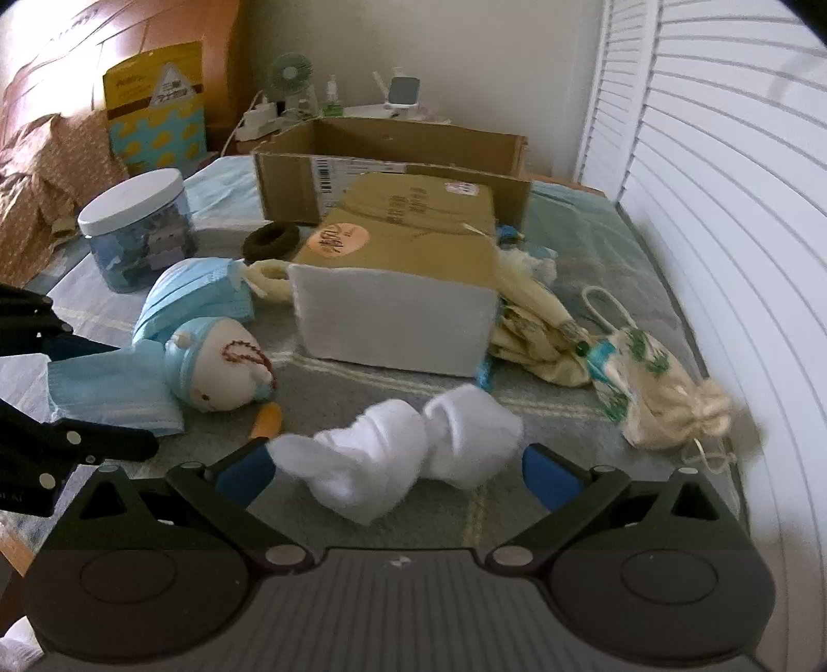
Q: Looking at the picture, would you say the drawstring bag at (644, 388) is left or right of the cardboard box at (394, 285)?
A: Right.
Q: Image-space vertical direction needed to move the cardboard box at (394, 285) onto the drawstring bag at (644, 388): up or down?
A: Down.
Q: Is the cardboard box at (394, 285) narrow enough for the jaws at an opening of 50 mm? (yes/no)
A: No.
